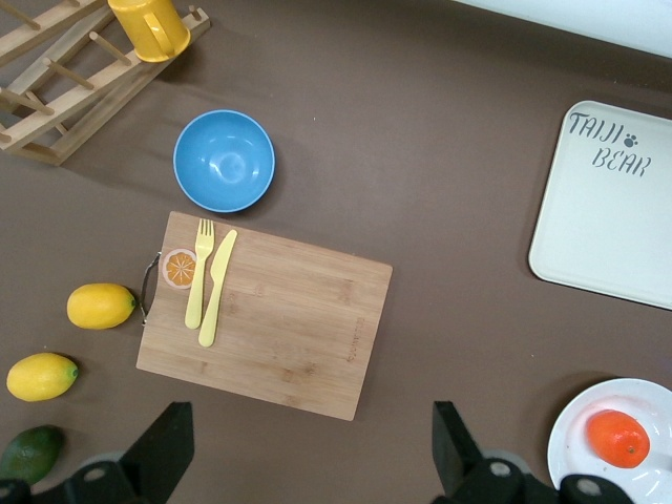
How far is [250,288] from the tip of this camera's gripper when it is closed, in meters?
0.440

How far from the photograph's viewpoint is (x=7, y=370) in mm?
603

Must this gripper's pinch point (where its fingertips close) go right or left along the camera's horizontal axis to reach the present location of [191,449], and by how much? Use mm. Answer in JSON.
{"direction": "left", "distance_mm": 44}

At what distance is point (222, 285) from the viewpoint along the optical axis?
58.6 cm

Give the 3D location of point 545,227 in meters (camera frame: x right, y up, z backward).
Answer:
(0.304, 0.043, -0.596)

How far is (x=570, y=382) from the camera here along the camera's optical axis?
2.006ft

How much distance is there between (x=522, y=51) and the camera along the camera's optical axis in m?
0.586

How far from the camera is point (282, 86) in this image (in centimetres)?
58.7

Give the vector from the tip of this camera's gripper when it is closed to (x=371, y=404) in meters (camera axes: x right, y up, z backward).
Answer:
(0.058, -0.160, -0.445)

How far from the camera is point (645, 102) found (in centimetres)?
59.0

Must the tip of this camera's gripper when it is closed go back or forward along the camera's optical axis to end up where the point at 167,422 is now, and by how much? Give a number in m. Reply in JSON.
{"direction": "back", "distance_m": 0.033}

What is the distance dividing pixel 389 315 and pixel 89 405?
1.540ft

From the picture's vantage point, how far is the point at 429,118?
0.590 meters

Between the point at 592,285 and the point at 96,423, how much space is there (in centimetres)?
77.2

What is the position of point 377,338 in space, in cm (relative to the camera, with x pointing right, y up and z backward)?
(5.7, -12.2, -60.5)

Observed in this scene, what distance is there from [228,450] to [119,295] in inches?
11.06

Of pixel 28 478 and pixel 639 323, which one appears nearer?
pixel 28 478

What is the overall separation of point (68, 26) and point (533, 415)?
865 mm

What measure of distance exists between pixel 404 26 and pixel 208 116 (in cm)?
30.9

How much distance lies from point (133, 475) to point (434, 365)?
544 mm

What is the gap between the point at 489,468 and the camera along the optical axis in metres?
0.104

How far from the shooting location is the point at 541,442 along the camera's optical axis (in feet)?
2.020

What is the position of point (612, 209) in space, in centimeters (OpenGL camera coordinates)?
(40.4, 6.9, -59.6)
